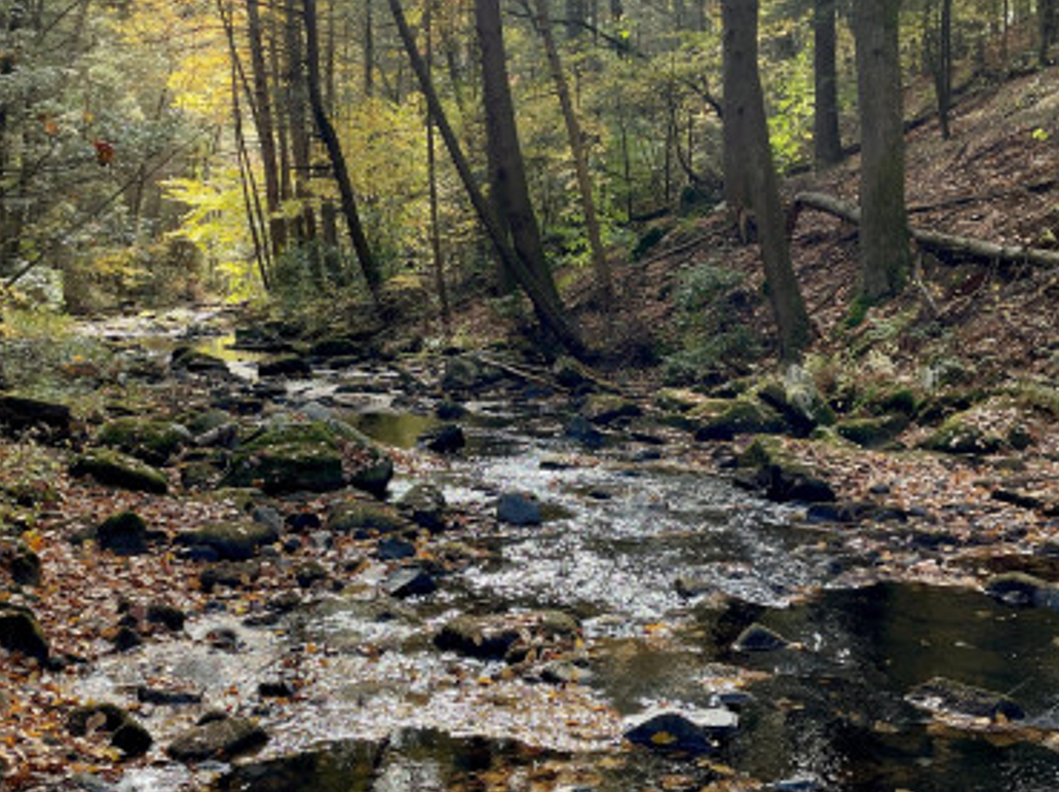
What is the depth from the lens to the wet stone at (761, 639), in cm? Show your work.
Edges: (730, 647), (785, 641)
Actual size parallel to the image plane ≈ 35.8 cm
Size in the image = √((785 - 730)² + (647 - 641)²) = 55 px
Focal length ≈ 1100 px
Distance from the camera = focal length × actual size / size in the image = 1100 × 35.8 / 55 = 716.0 cm
